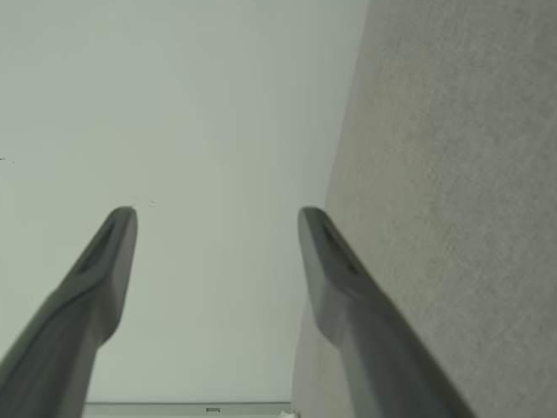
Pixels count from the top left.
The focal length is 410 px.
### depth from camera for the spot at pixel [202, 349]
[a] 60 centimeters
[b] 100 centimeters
[b] 100 centimeters

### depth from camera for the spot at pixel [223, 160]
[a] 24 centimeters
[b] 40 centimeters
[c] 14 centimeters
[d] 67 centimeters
[d] 67 centimeters

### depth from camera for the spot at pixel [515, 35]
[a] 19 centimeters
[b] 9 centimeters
[a] 19 centimeters

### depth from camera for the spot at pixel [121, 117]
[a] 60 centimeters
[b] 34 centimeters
[a] 60 centimeters

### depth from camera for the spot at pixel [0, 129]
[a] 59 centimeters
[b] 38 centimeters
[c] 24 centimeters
[a] 59 centimeters

